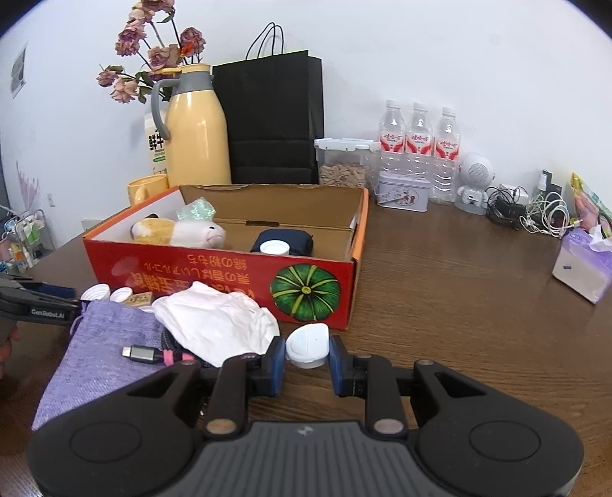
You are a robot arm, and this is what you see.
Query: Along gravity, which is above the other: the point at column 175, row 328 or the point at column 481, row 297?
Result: point at column 175, row 328
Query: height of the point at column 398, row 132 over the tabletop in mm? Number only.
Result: 150
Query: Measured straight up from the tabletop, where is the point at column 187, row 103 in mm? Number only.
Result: 224
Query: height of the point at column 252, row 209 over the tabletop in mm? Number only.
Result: 28
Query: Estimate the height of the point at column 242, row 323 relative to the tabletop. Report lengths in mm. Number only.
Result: 30
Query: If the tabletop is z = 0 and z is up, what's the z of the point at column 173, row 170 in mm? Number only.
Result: 89
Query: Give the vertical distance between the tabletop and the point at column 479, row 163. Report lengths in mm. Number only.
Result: 113
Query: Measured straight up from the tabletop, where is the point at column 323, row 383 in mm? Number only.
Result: 0
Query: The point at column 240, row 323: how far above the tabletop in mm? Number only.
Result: 30
